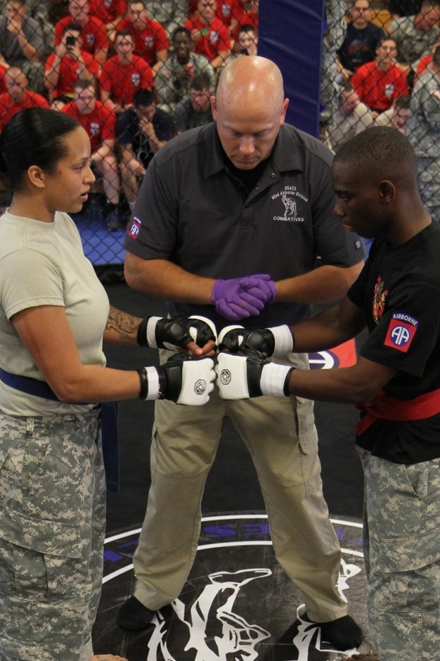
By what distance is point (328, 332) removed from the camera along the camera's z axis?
2.48 m

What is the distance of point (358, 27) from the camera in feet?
22.7

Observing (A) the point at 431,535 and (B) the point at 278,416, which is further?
(B) the point at 278,416

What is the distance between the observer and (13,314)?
2.03 metres

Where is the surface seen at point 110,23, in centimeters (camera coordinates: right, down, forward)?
(-75, -210, 702)

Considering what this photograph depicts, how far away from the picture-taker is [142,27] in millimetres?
6674

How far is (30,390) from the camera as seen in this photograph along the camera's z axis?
2163 millimetres

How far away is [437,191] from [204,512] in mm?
3489

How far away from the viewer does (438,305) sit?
2.02 metres

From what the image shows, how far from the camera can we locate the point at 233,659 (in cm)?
268

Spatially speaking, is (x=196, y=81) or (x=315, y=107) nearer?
(x=315, y=107)

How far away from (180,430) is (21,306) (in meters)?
0.82

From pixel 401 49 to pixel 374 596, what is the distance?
5321 millimetres

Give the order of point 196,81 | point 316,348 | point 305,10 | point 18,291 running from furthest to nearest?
point 196,81, point 305,10, point 316,348, point 18,291

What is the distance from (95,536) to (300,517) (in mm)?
584

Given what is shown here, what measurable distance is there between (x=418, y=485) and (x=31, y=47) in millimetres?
5279

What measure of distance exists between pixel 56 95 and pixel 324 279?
4495mm

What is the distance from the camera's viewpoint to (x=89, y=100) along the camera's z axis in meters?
6.27

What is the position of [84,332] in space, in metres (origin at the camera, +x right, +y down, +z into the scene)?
(-0.29, 0.00, 2.16)

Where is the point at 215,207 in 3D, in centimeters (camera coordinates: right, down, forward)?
(-1, -32, 261)

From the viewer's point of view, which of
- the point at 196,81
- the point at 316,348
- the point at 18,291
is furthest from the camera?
the point at 196,81

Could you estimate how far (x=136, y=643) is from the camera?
2747 millimetres

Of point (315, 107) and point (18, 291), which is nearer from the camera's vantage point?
point (18, 291)
